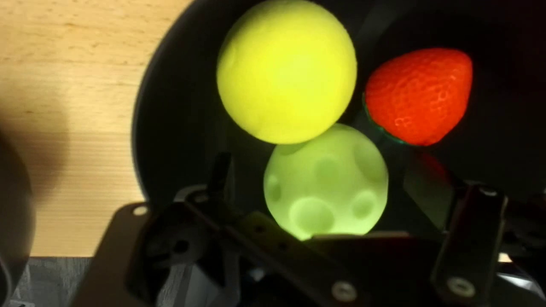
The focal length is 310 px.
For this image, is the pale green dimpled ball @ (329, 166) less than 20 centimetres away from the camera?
Yes

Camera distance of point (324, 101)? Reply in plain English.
12.3 centimetres.

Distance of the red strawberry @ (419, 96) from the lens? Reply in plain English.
That's 13.4 centimetres.

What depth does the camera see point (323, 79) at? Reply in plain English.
11.8 centimetres.

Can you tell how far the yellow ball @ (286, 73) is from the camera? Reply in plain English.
Around 11.5 centimetres.

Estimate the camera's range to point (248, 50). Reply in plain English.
11.7 centimetres, roughly.

